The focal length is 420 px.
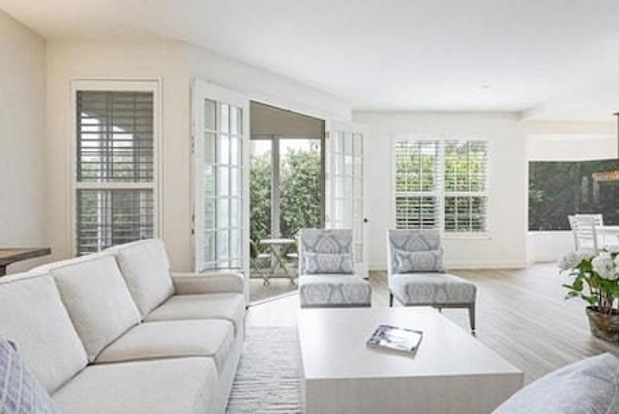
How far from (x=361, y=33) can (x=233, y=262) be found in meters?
2.51

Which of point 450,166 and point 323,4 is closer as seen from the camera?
point 323,4

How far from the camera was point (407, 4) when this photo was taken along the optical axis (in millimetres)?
3127

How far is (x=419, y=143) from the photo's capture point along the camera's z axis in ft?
23.3

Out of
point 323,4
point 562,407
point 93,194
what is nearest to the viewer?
point 562,407

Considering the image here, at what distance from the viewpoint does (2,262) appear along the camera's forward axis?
104 inches

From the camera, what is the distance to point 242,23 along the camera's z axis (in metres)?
3.43

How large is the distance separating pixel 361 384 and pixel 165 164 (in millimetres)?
2850

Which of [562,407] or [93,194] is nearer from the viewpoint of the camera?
[562,407]

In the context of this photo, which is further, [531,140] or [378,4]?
[531,140]

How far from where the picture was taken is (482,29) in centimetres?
358

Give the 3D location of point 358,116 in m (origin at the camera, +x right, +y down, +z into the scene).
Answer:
(0.80, -1.49, 6.99)

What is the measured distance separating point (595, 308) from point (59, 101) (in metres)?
5.02

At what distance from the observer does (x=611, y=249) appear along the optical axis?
3522mm

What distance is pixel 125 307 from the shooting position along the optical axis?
225 centimetres

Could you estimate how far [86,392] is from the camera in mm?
1483

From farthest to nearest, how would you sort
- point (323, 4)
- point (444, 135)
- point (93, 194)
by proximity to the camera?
point (444, 135)
point (93, 194)
point (323, 4)

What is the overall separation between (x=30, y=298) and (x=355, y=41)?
329 cm

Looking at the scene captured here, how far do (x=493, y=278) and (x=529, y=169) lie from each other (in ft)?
9.69

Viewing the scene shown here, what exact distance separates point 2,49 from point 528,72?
16.9 ft

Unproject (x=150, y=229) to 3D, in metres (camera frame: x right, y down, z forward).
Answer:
(-1.49, 0.21, 3.90)

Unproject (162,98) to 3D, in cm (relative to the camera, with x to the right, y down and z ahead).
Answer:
(-136, -100, 386)

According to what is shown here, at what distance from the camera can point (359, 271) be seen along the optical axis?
5897 mm
